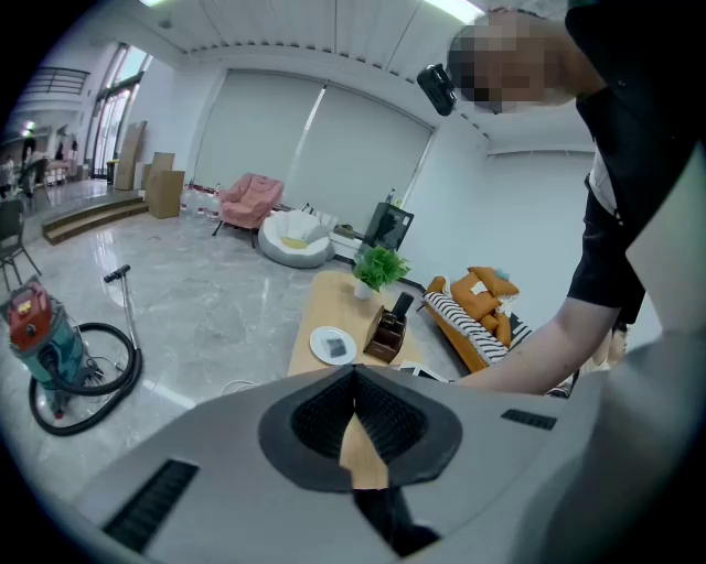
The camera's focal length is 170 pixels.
I'd like the distance from the camera to pixel 356,175. In m, please. -> About 2.21 m from the camera.
how far pixel 362,143 from pixel 396,288
In m, please. -> Roughly 2.25 m in a straight line.
How much distance lies between pixel 457,193 and pixel 348,207, point to point, in m? -> It comes to 1.77 m.
How far is pixel 348,207 from me, looking through this camera, in m? -> Estimated at 2.41 m.
At what distance from the camera does pixel 442,258 appear, in m? -> Depth: 2.65 m.
depth from camera for pixel 396,288
In m, please. -> 2.56 m or so.
